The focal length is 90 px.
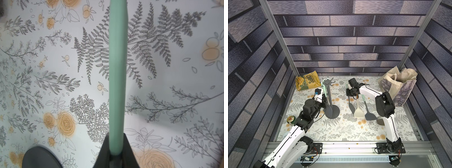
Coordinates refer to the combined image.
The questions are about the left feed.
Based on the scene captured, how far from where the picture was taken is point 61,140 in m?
0.169

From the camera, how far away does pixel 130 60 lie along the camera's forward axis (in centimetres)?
11.6

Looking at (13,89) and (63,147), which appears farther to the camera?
(13,89)

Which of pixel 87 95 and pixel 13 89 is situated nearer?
pixel 87 95

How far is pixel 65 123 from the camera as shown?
16.4cm

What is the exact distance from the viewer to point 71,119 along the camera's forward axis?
15.8 centimetres

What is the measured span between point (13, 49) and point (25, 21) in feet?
0.213

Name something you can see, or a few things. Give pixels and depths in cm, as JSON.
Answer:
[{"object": "table", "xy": [36, 72], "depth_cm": 18.3}]

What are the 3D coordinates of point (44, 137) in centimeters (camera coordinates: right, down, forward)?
(-13.1, 9.8, 18.6)

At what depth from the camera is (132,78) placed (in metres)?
0.117

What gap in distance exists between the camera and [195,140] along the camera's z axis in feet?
0.316

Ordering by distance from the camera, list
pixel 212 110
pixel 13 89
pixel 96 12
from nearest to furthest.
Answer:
pixel 212 110 < pixel 96 12 < pixel 13 89

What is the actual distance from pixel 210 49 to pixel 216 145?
0.292 feet

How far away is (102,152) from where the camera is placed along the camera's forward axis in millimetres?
69

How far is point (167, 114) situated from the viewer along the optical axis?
10.5cm

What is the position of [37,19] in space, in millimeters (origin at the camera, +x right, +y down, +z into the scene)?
(-135, -108, 174)

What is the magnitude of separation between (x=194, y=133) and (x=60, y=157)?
21.1 centimetres

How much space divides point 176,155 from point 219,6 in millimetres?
146
